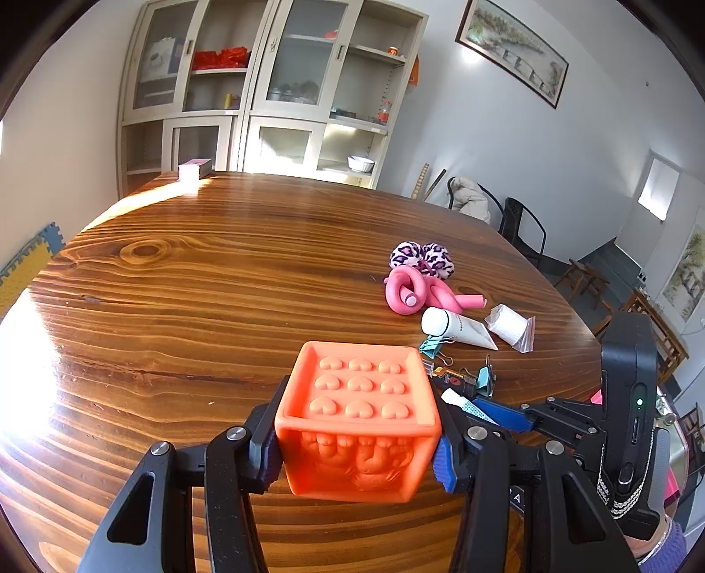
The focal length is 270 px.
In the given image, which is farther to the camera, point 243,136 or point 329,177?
point 329,177

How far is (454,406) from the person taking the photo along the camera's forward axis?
0.094 meters

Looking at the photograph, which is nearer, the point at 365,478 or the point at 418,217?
the point at 365,478

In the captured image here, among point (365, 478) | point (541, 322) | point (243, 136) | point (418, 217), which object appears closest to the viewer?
point (365, 478)

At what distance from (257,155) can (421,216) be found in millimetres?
1167

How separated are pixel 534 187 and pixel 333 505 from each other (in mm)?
2945

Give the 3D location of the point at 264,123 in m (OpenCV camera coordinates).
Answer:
(-0.497, -1.006, 1.148)

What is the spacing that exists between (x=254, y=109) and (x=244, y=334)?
145.2cm

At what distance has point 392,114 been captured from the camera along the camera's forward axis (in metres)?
1.255

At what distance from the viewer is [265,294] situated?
0.265 meters

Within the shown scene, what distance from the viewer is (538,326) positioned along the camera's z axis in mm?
360

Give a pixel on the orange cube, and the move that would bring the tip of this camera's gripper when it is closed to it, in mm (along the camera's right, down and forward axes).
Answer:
(359, 418), offset (1, 0, -48)

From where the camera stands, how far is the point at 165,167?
1.122 metres

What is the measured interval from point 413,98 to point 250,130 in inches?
45.30

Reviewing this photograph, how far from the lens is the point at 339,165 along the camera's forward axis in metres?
1.596

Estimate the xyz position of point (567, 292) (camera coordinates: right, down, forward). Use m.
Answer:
(2.578, -0.232, 2.609)

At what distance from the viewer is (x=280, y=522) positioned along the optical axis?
0.386ft

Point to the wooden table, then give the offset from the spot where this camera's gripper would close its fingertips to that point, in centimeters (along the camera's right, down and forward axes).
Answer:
[198,287], offset (-16.4, -5.9, 11.7)

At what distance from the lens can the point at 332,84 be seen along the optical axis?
3.504 feet
